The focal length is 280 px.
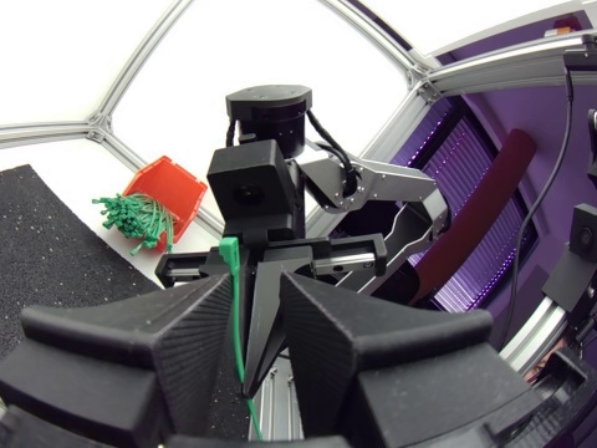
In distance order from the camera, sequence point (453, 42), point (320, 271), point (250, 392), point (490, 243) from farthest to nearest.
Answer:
point (490, 243)
point (453, 42)
point (320, 271)
point (250, 392)

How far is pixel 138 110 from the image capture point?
694mm

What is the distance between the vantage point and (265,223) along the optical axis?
0.179 m

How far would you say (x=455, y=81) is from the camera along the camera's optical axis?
583 millimetres

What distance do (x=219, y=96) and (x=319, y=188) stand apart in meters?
0.604

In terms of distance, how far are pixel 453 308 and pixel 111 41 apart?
3.965 metres

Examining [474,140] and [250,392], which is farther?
[474,140]

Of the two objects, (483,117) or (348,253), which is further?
(483,117)

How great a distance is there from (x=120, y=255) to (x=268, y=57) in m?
0.631

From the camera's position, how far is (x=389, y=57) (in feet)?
2.327

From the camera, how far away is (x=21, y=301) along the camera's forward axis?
205mm

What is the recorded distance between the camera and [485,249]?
114.12 inches

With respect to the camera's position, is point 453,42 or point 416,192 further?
point 453,42

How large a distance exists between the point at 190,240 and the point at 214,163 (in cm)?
56.8

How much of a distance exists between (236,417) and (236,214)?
335 millimetres

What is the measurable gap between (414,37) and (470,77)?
195 millimetres

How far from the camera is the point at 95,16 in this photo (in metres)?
0.371

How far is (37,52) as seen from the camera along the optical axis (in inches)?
11.53

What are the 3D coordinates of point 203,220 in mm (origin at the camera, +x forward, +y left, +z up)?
(792, 277, 7)

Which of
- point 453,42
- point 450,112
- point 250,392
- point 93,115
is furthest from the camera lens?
point 450,112

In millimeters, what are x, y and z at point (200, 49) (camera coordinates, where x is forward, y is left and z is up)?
(656, 263, 498)

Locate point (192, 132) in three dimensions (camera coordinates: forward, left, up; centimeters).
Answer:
(73.6, 30.0, 26.2)

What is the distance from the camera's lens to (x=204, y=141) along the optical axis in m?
0.748
